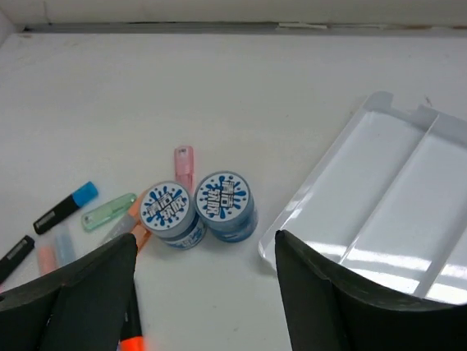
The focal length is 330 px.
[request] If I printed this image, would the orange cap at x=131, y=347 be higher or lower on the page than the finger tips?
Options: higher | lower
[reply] lower
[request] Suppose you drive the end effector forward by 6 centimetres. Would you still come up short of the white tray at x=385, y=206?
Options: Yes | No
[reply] Yes
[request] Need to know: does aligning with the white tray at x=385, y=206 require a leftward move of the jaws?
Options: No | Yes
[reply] No
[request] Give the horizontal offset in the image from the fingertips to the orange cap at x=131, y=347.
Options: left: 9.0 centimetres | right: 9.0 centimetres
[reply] left: 9.0 centimetres
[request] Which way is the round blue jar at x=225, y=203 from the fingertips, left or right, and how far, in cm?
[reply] Right: 1.5 centimetres
